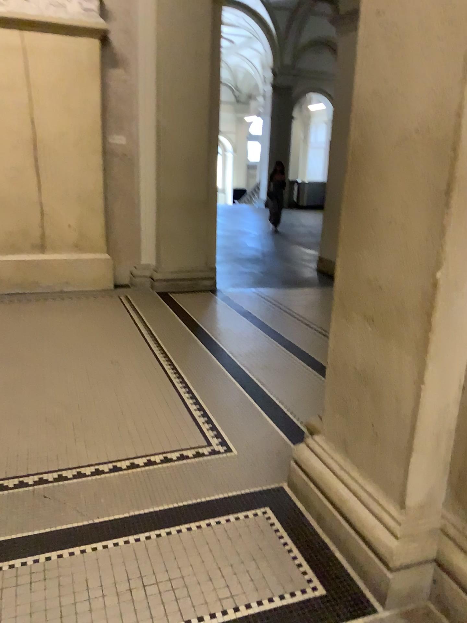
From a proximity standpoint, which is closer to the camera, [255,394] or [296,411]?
[296,411]

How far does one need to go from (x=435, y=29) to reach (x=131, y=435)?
7.19ft

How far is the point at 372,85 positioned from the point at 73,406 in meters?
2.27

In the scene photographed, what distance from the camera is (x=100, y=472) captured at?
7.76 feet

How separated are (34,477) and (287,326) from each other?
2.67 meters

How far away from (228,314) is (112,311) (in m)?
1.09

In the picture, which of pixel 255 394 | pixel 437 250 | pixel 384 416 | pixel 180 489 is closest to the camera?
pixel 437 250

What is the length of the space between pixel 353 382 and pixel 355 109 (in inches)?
38.7

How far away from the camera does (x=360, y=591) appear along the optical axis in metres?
1.74

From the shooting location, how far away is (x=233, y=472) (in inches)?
94.4

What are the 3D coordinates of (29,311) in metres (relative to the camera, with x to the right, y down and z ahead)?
(-1.89, 0.02, 4.77)

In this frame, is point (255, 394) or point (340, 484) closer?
point (340, 484)

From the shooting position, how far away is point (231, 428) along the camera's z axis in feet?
9.20

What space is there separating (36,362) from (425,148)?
295 cm

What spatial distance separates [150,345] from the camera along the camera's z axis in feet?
13.1

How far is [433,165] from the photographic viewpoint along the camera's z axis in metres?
1.49

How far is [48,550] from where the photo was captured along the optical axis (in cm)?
187

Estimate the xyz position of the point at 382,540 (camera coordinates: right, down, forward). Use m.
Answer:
(0.48, 0.76, 1.70)

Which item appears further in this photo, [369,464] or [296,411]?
[296,411]

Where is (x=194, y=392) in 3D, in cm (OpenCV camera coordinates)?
(-25, 51, 322)

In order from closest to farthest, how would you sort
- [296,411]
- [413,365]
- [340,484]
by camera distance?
1. [413,365]
2. [340,484]
3. [296,411]

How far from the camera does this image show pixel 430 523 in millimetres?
1730

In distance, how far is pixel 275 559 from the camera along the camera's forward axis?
6.11ft
